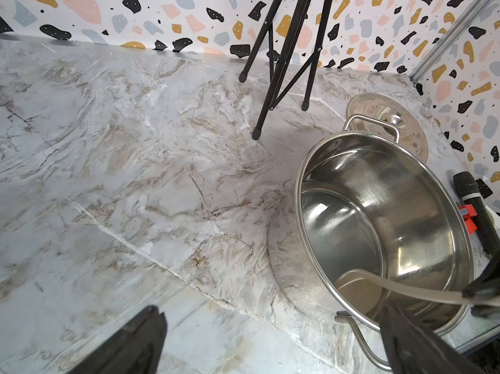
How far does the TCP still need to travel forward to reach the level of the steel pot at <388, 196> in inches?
12.2

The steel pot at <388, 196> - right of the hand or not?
Yep.

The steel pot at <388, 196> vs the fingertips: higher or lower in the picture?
Higher.

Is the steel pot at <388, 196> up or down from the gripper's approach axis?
down

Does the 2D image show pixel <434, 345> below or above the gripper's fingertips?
Below.

